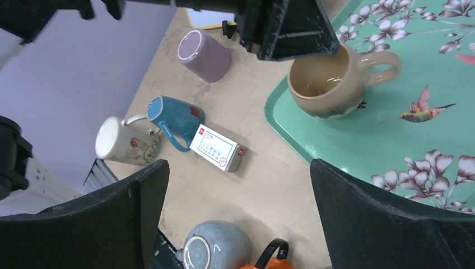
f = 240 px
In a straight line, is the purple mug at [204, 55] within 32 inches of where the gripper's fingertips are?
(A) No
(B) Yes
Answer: (B)
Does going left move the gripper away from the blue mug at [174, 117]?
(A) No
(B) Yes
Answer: (A)
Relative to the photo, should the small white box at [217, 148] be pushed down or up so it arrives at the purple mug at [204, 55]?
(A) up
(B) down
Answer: (A)
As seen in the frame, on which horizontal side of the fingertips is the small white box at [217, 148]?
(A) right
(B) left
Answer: (B)
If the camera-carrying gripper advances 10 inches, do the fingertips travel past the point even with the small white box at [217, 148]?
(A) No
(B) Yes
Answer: (B)
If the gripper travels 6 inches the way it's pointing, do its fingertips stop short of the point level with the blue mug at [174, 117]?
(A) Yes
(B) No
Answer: (A)
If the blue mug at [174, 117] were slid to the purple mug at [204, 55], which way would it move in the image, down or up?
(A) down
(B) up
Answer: (B)
